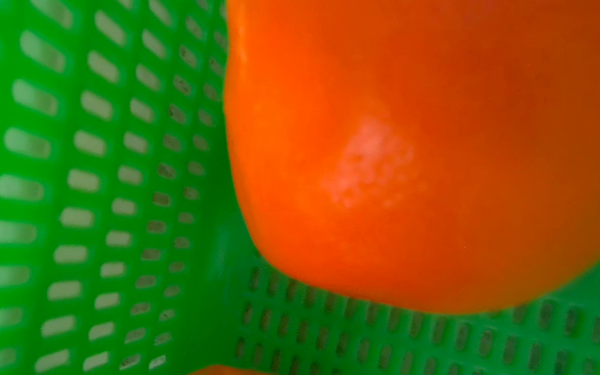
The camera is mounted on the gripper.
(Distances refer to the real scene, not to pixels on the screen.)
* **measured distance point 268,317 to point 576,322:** 9 centimetres
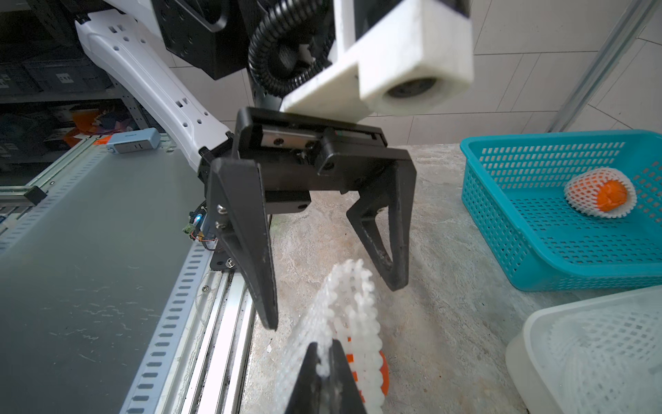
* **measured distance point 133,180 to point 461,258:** 72 centimetres
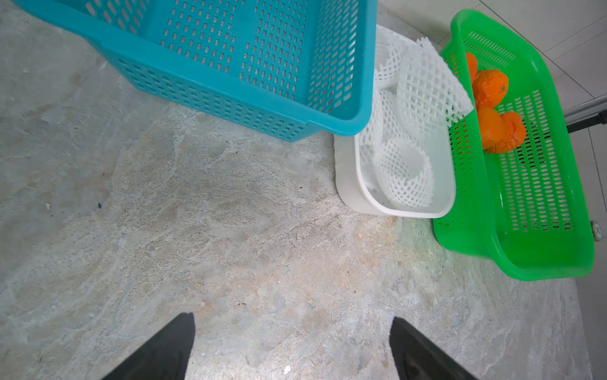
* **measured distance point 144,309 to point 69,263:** 7 centimetres
